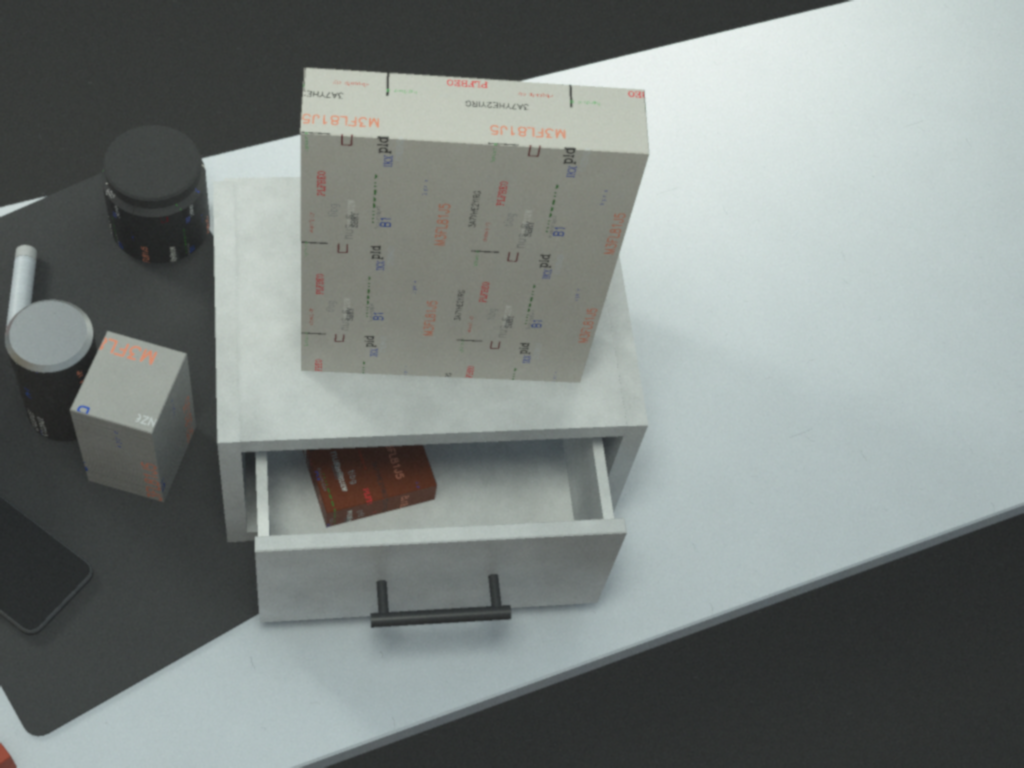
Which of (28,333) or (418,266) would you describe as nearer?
(418,266)

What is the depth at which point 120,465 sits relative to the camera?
1237 millimetres

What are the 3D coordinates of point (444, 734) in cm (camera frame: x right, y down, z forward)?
(-8.4, 43.8, 195.2)

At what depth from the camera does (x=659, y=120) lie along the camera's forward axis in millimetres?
1544

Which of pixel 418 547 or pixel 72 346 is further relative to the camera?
pixel 72 346

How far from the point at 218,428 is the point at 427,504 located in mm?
223

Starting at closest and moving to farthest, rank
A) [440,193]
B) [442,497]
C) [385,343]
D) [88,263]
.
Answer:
[440,193] < [385,343] < [442,497] < [88,263]

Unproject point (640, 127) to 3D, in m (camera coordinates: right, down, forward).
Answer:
(0.078, -0.156, 0.949)

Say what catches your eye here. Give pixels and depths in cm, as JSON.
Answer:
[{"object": "box", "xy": [461, 222], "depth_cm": 99.7}]

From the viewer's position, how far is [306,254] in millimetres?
1025

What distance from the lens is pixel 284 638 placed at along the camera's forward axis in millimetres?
1233

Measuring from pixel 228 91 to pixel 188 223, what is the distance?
112.4cm

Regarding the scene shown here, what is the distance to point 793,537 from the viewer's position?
1329 mm

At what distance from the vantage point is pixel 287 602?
1.186 meters

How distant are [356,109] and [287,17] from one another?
5.440 feet

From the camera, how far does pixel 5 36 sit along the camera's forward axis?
2.425 metres

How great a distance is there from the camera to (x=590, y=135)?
3.087 feet

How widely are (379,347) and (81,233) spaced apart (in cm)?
41.0
